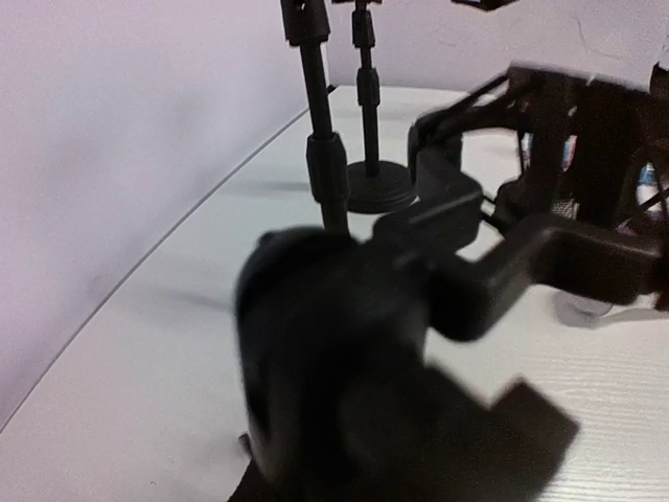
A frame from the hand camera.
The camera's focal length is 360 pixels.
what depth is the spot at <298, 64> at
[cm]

70.1 centimeters from the camera.

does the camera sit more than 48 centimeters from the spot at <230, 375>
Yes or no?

No

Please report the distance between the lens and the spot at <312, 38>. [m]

Approximately 0.159 meters.

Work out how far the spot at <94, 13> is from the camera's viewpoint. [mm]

Roughly 268 millimeters from the viewpoint.

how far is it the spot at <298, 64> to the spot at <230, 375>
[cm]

I get 66.3 centimeters.

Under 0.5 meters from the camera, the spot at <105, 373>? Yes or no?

Yes

